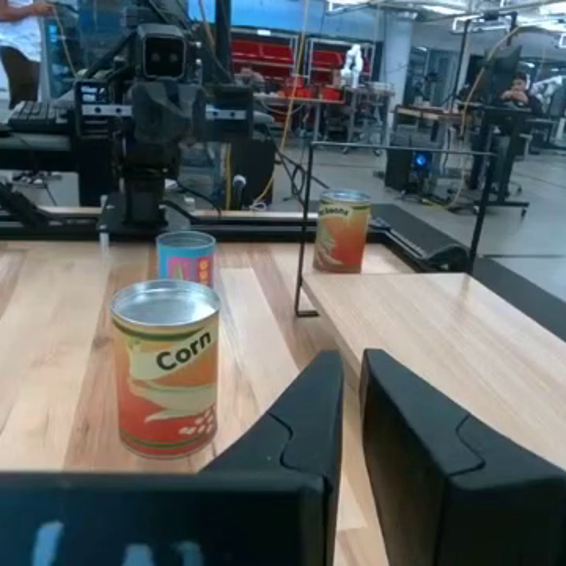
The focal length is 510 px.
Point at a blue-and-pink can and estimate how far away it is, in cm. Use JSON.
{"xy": [187, 246], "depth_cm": 43.5}
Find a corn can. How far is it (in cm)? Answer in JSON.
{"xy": [345, 206], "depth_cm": 62.9}
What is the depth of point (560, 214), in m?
4.726
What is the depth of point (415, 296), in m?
0.506
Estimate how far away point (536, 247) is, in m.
3.773
